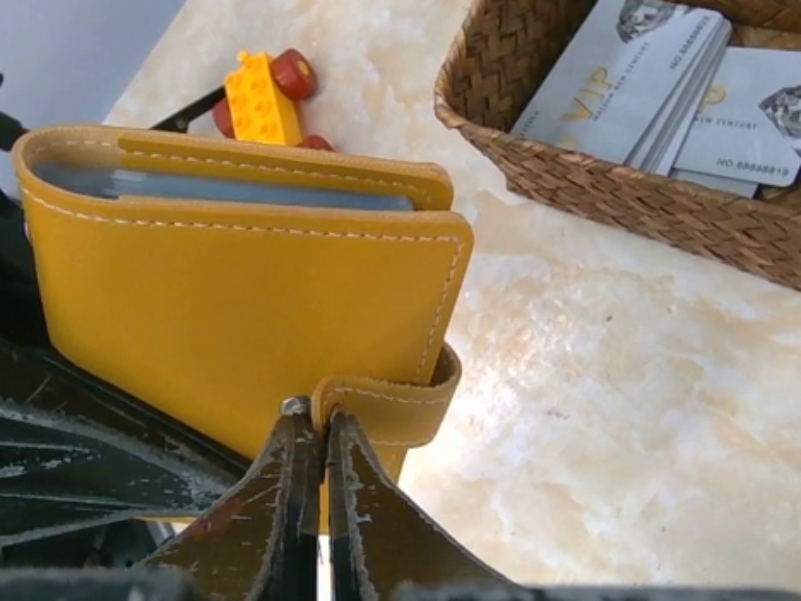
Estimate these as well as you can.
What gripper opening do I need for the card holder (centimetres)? Looks like 7.1 cm.
